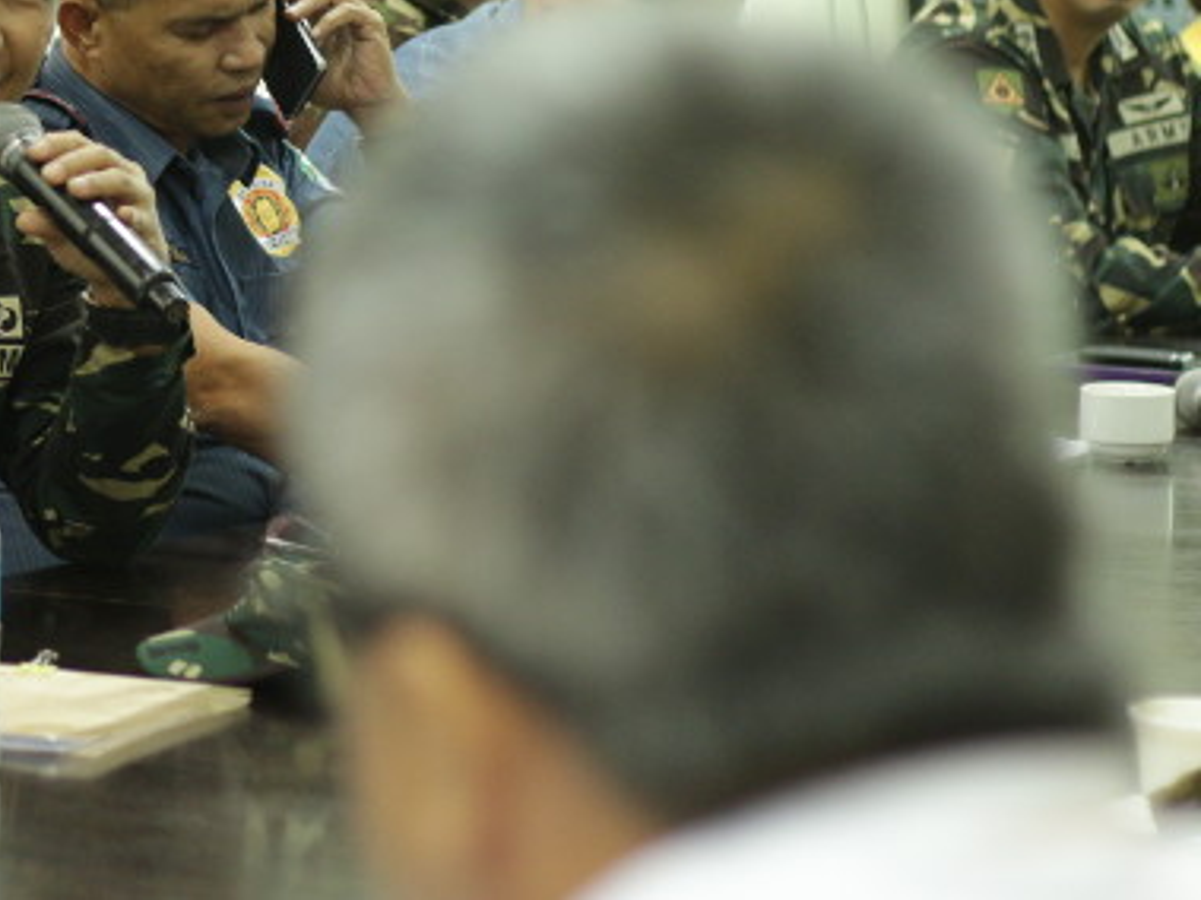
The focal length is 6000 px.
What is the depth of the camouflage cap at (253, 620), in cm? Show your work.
Endpoints: (135, 650), (315, 650)
Actual span ~ 13.4 cm
Span in pixels = 315 - 135 = 180 px
Distance = focal length * actual span / span in pixels = 6000 * 13.4 / 180 = 446.7 cm
